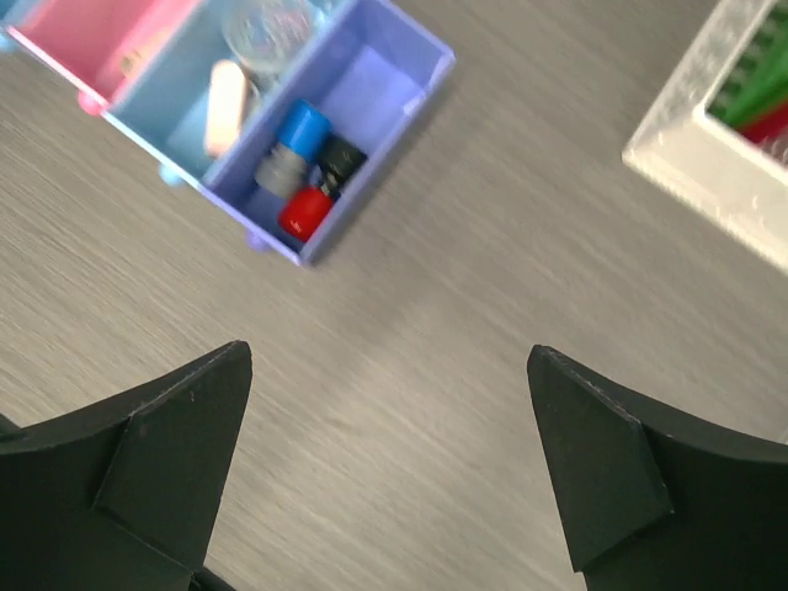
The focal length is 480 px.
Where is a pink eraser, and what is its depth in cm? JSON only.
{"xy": [225, 106], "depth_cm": 32.7}
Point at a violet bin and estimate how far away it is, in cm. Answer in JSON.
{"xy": [369, 79], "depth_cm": 36.9}
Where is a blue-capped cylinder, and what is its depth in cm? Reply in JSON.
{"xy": [291, 145], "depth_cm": 32.8}
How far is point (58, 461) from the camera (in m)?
0.065
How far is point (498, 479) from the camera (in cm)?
37.4
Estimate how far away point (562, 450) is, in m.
0.119
